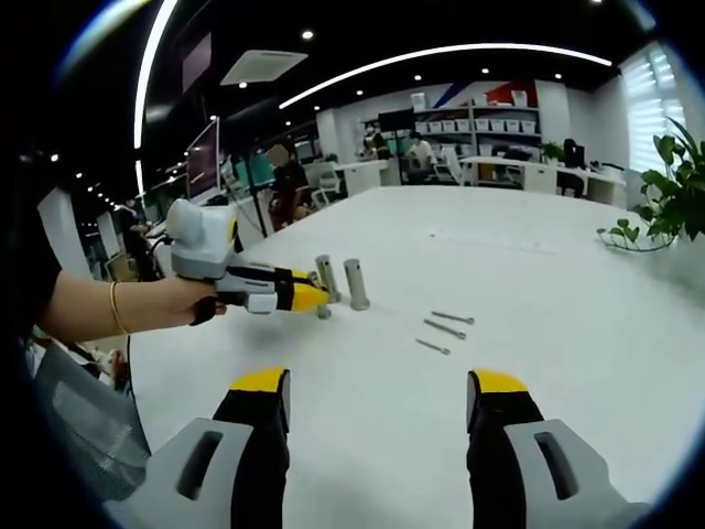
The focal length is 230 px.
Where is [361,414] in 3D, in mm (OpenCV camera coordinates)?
(-5, 121, 167)

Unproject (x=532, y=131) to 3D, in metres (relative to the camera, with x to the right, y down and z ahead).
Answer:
(3.418, -2.850, 3.283)

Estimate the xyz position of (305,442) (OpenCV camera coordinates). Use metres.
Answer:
(-0.051, 0.141, 0.145)

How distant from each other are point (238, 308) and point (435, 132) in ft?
18.364

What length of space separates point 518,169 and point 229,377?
449.3cm

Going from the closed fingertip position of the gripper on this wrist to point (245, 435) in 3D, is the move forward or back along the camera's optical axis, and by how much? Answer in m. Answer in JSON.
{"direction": "back", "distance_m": 0.053}

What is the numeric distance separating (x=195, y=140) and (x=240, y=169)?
1.186 meters

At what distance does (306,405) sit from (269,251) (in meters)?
0.444

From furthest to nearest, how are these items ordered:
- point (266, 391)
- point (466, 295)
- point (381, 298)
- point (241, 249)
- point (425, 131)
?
point (425, 131)
point (241, 249)
point (381, 298)
point (466, 295)
point (266, 391)

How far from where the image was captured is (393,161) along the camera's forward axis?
12.765ft

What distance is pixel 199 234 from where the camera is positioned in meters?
0.168

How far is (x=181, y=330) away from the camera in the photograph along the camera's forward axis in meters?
0.297

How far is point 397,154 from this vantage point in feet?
12.121

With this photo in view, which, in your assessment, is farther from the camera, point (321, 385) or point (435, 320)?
point (435, 320)

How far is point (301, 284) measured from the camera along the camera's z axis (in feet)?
0.834

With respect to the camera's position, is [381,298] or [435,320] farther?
[381,298]

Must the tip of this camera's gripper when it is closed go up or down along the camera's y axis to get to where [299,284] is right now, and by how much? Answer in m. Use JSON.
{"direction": "up", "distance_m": 0.044}

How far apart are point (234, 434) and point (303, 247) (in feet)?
1.584

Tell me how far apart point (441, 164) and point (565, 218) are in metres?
4.083

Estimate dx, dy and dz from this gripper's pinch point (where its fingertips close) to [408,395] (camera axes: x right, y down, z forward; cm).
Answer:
(3.1, 4.7, 5.2)

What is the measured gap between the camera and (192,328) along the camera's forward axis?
297 millimetres

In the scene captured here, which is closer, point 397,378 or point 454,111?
point 397,378

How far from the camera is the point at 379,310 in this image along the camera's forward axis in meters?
0.288

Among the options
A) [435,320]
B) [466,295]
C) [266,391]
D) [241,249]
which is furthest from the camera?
[241,249]

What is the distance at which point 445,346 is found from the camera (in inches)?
8.60

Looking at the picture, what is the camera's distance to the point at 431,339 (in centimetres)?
23.1

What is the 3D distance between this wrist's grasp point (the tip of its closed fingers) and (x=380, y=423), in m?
0.070
